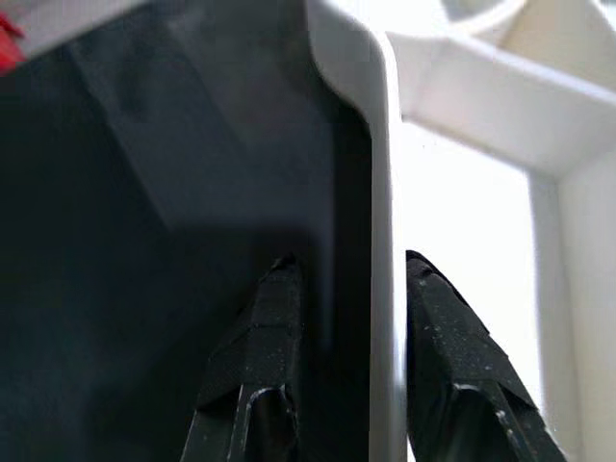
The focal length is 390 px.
Seen from the camera, pixel 148,155 lies further off than pixel 395,392 by about 5.3 centimeters.
From the viewpoint, pixel 212,180 is farther than pixel 452,364 by approximately 6.1 centimeters.
Pixel 300,234 lies at roughly 11.4 centimeters from the camera.
From the viewpoint of this photo, pixel 393,381 is 7.2 centimeters away.
Measured from the camera, pixel 427,334 is 6.9 centimeters away.
